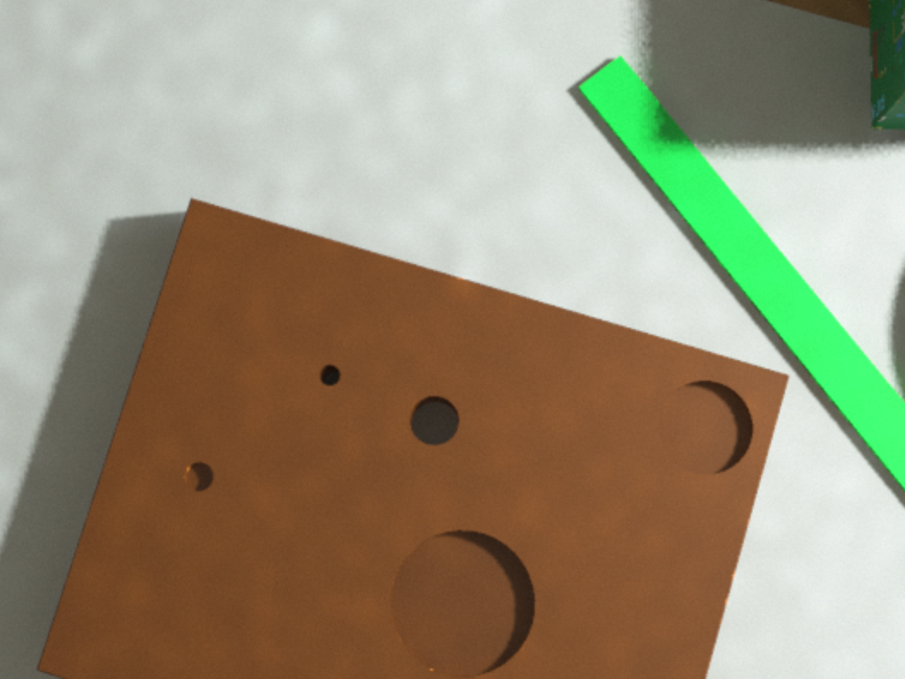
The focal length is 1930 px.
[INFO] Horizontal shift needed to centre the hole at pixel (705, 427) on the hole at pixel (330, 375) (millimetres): 99 mm
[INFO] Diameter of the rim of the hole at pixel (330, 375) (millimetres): 6 mm
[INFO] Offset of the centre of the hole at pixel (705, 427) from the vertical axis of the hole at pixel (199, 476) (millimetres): 133 mm
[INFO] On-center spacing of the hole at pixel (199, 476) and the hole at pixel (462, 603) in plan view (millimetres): 76 mm
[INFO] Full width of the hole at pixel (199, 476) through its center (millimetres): 8 mm
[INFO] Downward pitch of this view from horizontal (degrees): 83 deg
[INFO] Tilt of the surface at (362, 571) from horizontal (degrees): 0 deg
